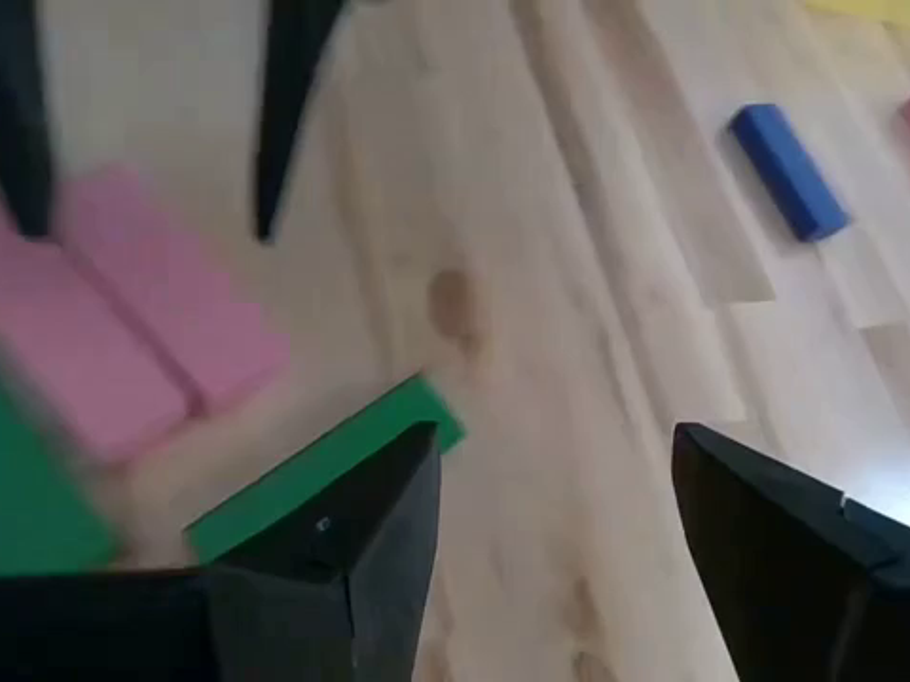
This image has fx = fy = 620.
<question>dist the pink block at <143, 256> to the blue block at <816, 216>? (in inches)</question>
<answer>The distance from the pink block at <143, 256> to the blue block at <816, 216> is 10.8 inches.</answer>
